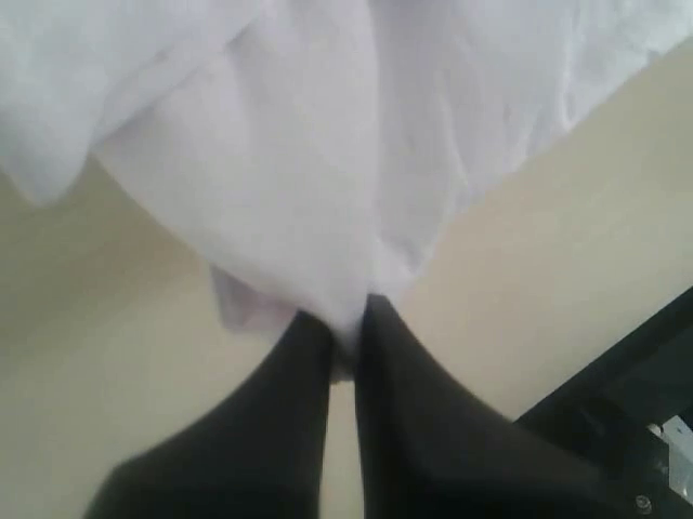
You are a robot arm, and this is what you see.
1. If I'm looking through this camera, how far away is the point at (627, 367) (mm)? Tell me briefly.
Around 452 mm.
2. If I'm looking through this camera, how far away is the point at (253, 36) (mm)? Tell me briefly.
Around 155 mm.
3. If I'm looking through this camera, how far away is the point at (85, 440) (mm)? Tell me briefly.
Around 184 mm.
